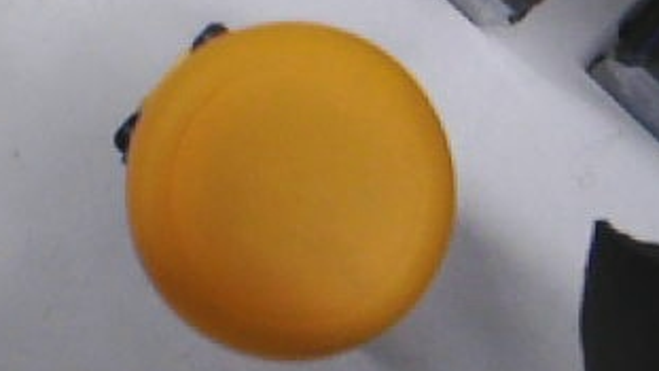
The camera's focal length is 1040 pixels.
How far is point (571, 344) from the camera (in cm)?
19.6
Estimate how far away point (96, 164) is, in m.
0.192
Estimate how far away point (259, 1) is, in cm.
19.6
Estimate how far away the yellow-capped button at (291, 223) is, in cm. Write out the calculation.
Physical span ≈ 3.8 cm
Opposite edges: (291, 24), (291, 357)
Apparent span = 357 - 24 = 333 px
Distance = focal length * physical span / apparent span = 1040 * 3.8 / 333 = 11.9 cm
